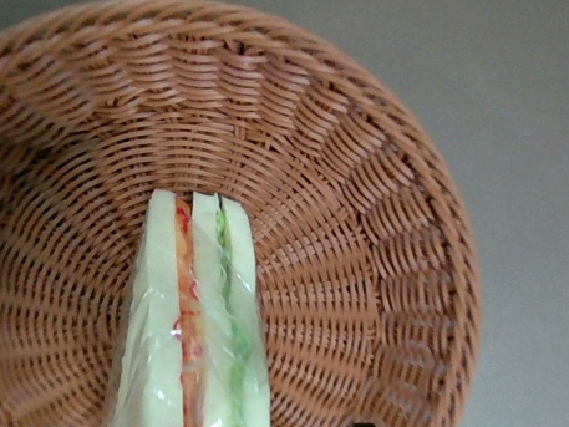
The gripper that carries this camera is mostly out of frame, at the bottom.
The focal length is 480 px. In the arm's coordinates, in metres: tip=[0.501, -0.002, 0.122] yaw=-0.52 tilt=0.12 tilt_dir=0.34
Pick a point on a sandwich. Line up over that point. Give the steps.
Sandwich: at (197, 366)
Going straight down, the gripper lands at: (242, 374)
Offset right in the image ≈ -0.020 m
Offset up in the image ≈ 0.006 m
Image right, in the arm's axes = (cos(yaw), sin(yaw)) = (cos(-0.52), sin(-0.52)) = (0.868, -0.497)
Image up, in the arm's axes = (-sin(yaw), cos(yaw)) = (0.497, 0.868)
Move = offset right · image right + offset up · image up = -0.020 · (0.868, -0.497) + 0.006 · (0.497, 0.868) = (-0.014, 0.015) m
New position = tip + move = (0.501, -0.002) + (-0.014, 0.015) = (0.487, 0.013) m
Distance to move = √((-0.014)² + 0.015²) = 0.021 m
Lined up to begin with (within 0.02 m)? 0.021 ≥ 0.02, so no
